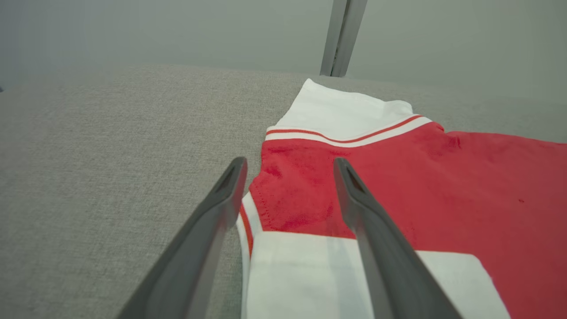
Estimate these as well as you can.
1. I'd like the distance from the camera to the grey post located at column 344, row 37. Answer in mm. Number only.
557
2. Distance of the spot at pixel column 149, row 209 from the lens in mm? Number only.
141
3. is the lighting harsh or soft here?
fairly soft and even
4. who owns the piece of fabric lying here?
can't tell from a photo
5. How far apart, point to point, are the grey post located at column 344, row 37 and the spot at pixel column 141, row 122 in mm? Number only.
531
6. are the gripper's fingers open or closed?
they're open, with a gap between them.
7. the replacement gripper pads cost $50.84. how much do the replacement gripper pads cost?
they cost $50.84.
